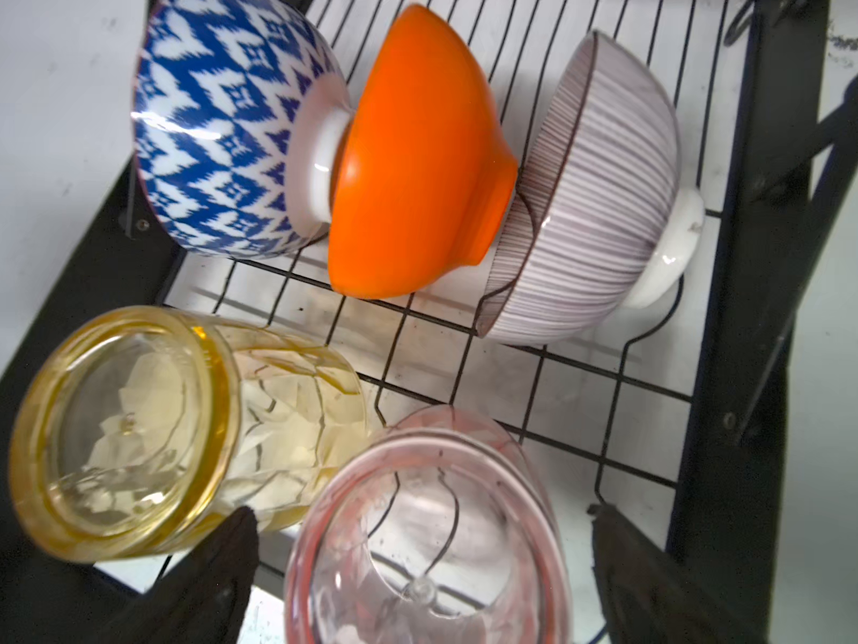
1. To put the amber tumbler near x=135, y=430 at the image centre by turning the camera, should the camera turn left or right?
Left.
2. Which word, right or left, makes 'the amber tumbler near x=135, y=430 is not to the ___ of the gripper' true from the camera's view?
Right.
